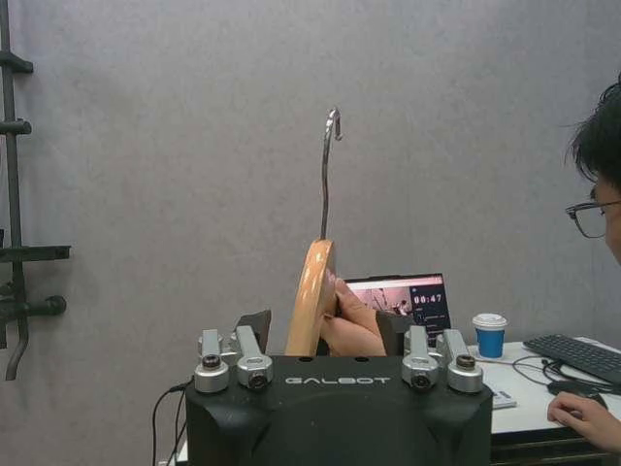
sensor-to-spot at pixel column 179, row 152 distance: 1185 mm
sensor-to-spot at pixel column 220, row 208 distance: 1196 mm
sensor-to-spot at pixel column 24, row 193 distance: 1153 mm
